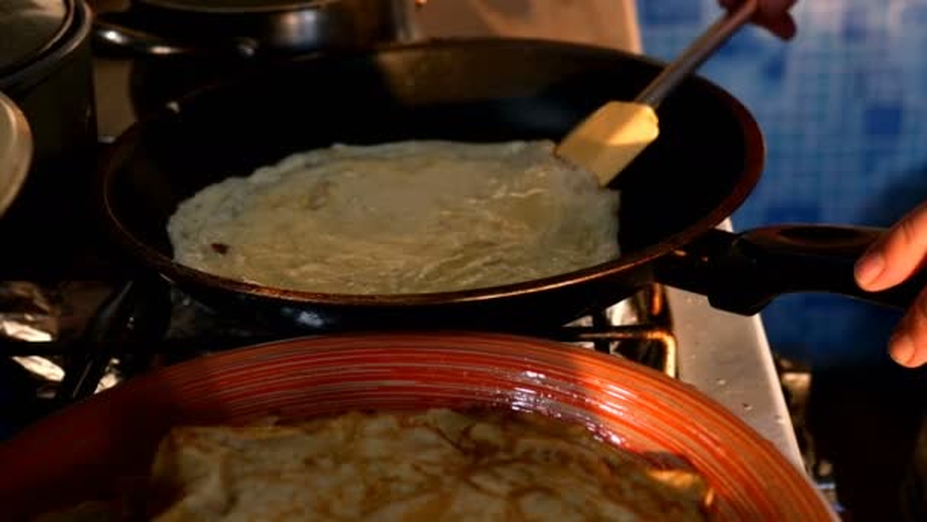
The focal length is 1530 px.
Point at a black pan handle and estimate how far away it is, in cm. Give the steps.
Location: (779, 267)
Edges: (654, 267), (926, 270)
Apparent size = √((926 − 654)² + (270 − 267)²) = 272 px
True size ≈ 10.4 cm
Distance from the camera = focal length × true size ÷ apparent size = 1530 × 10.4 ÷ 272 = 58.5 cm
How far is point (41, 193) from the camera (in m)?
0.657
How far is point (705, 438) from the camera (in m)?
0.522
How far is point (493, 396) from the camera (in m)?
0.547
